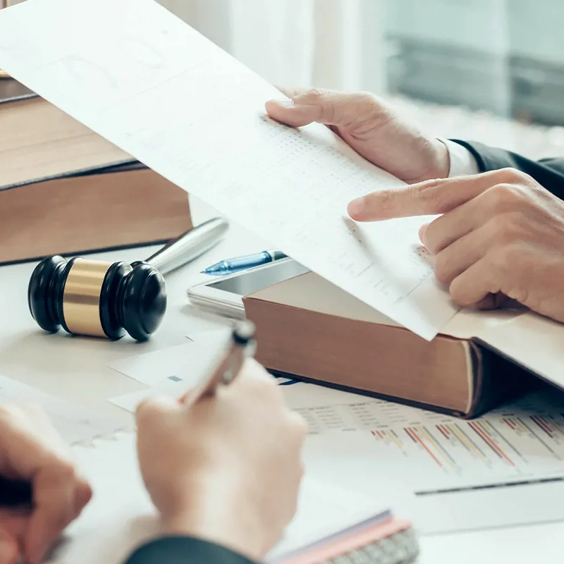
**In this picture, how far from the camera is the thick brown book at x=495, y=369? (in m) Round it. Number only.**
0.90

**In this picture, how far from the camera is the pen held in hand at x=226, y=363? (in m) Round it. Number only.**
0.74

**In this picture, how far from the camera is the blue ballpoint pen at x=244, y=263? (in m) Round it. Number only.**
1.14

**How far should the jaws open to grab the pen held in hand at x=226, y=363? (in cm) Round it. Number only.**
1

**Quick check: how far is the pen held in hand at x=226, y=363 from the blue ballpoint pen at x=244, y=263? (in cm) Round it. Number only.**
40

